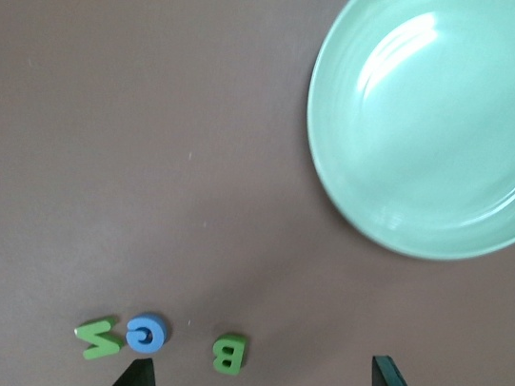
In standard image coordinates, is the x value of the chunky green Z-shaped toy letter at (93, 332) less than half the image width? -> yes
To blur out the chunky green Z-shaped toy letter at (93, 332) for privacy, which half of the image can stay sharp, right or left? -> right
